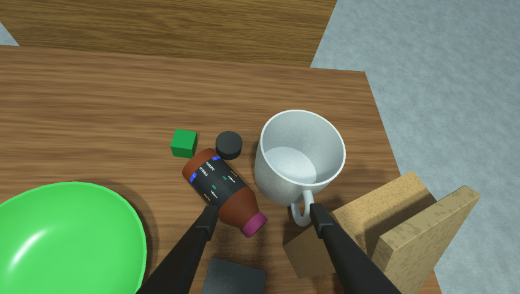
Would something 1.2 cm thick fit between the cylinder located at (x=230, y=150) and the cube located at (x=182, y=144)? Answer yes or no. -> Yes
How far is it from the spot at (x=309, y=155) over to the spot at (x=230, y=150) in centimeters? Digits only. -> 11.4
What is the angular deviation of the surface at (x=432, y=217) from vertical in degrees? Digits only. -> 64
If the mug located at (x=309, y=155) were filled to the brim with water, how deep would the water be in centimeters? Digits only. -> 8.1
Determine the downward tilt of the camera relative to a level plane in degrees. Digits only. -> 59
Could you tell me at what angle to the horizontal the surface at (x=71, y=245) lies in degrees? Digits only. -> 0
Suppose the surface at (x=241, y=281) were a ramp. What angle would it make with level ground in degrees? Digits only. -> 0
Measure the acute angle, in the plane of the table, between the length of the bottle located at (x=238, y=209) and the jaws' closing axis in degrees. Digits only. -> 47
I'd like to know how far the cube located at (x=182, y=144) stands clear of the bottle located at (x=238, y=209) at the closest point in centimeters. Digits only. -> 1.9
